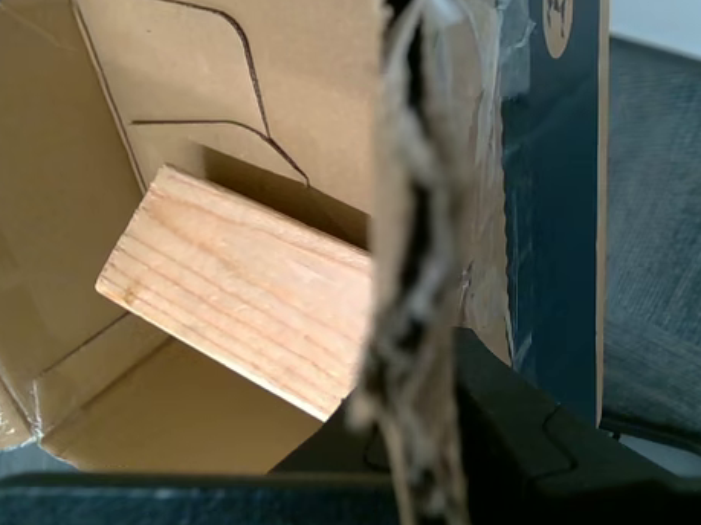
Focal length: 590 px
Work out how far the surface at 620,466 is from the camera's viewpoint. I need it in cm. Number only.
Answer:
5.8
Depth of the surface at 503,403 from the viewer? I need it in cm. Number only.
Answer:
7.4
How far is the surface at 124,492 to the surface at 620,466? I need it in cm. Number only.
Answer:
4.7
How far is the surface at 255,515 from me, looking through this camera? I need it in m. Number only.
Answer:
0.035
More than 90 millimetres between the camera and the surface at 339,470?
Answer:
No.
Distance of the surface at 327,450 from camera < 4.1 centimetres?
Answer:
No.
